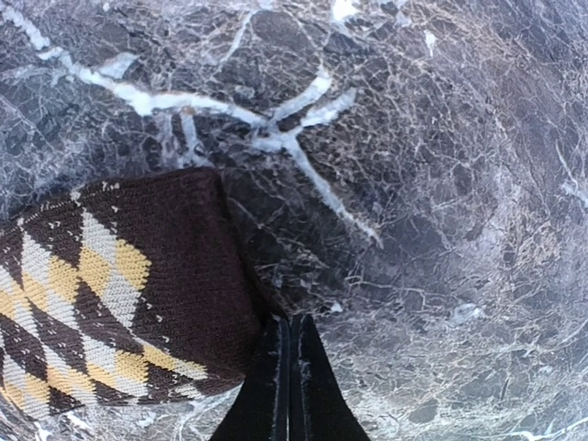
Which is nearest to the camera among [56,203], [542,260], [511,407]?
[56,203]

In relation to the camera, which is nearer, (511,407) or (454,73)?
(454,73)

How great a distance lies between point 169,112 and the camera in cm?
8.8

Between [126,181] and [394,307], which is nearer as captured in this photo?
[126,181]

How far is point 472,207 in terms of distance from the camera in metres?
0.098

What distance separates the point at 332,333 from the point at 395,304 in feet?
0.082

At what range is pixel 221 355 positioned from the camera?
9.4 centimetres

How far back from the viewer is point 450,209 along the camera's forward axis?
0.098 meters

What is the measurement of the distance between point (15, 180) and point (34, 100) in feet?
0.104

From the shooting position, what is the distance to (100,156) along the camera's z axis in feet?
0.296

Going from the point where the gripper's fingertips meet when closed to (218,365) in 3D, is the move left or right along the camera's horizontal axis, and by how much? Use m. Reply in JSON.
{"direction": "left", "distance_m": 0.023}

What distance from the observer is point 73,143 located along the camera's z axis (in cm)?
8.9

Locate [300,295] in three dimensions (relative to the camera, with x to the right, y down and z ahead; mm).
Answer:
(5, 25, 103)

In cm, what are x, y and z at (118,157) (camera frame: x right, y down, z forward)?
(-5.4, -2.1, 9.1)

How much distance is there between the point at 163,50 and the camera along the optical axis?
0.084 meters

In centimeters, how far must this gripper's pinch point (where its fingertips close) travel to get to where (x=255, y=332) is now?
1.7

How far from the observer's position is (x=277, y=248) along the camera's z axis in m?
0.099

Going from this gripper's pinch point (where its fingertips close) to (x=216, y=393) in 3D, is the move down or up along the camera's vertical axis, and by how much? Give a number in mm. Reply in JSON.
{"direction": "down", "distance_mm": 35}

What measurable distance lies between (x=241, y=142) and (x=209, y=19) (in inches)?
1.63

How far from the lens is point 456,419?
4.84 inches

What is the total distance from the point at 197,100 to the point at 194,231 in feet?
0.129

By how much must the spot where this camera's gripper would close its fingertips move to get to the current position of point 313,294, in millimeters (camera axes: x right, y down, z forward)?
(8, -6, 22)

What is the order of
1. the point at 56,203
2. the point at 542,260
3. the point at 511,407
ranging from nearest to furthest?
the point at 56,203, the point at 542,260, the point at 511,407

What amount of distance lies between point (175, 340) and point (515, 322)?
14.0cm

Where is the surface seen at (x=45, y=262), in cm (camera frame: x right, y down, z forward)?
(-7.9, 1.3, 8.3)

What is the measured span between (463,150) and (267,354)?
0.290ft
